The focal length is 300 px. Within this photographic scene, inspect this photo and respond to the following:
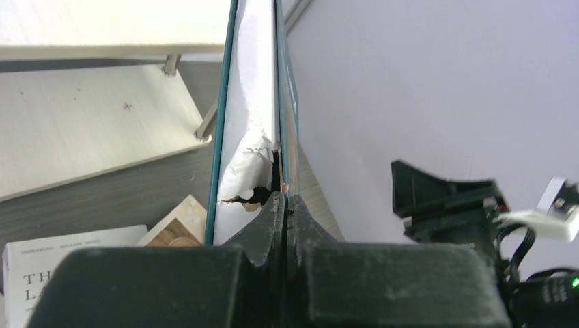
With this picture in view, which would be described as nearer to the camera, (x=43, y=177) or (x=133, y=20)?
(x=133, y=20)

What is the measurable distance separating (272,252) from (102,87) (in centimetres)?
58.5

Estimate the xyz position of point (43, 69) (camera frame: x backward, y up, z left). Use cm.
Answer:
(-51.9, 17.2, 43.7)

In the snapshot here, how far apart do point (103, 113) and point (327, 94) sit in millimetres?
504

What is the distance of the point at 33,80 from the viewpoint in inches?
18.62

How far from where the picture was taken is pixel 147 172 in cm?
57.5

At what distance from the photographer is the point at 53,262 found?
39.2 cm

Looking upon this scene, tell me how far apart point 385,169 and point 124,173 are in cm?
55.0

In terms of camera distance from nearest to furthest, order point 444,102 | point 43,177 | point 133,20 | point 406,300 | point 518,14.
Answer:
point 406,300
point 133,20
point 43,177
point 518,14
point 444,102

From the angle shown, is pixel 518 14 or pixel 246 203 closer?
pixel 246 203

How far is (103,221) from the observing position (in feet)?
1.644

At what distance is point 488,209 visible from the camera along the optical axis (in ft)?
0.861

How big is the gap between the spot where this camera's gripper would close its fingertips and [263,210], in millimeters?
32

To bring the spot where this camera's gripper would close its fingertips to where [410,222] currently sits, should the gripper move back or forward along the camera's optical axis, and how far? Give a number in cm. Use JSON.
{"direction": "forward", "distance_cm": 16.4}

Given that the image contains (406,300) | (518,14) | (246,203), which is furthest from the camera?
(518,14)

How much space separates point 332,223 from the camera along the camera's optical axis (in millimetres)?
778

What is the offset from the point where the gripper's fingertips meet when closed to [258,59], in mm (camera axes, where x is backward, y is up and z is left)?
(-6, 74, 14)

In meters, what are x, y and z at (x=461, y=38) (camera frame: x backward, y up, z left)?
(-0.525, 0.229, -0.309)

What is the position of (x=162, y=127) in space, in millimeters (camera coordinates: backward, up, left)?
(-560, 73, 242)

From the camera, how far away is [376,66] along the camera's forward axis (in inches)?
25.78

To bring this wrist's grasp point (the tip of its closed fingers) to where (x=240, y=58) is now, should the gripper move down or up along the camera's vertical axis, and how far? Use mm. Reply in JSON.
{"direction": "up", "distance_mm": 75}

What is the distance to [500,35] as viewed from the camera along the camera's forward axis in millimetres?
484

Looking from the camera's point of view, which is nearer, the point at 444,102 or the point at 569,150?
the point at 569,150

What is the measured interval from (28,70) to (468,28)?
0.758m

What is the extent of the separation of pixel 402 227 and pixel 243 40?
0.632 m

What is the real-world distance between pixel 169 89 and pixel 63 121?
19.6cm

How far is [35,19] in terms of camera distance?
23.5 cm
